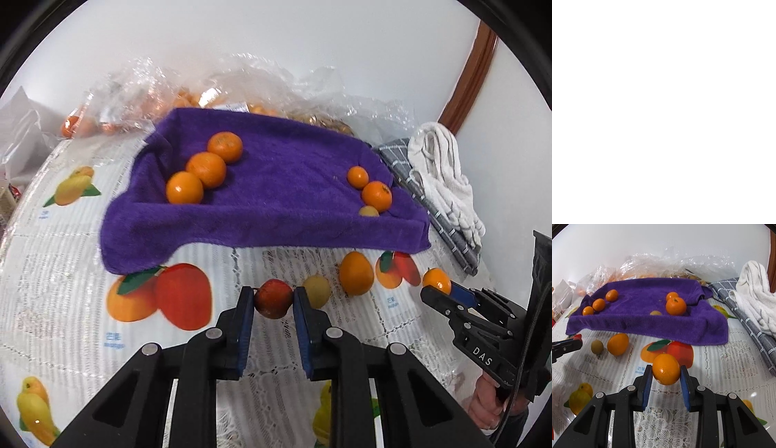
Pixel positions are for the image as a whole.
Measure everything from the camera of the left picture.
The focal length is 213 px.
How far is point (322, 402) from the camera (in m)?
0.116
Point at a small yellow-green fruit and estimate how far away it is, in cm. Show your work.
Location: (318, 290)
Edges: (312, 275), (324, 305)
Span in the image = sqrt((324 - 312)^2 + (305 - 275)^2) = 32 px
Actual span: about 2.4 cm
Distance = focal length * actual span / span in the image = 213 * 2.4 / 32 = 16.0 cm
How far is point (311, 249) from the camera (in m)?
0.198
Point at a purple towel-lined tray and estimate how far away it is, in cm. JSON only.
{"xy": [276, 221], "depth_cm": 16.4}
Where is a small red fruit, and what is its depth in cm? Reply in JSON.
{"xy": [273, 298], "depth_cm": 11.4}
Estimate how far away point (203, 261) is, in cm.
16.1
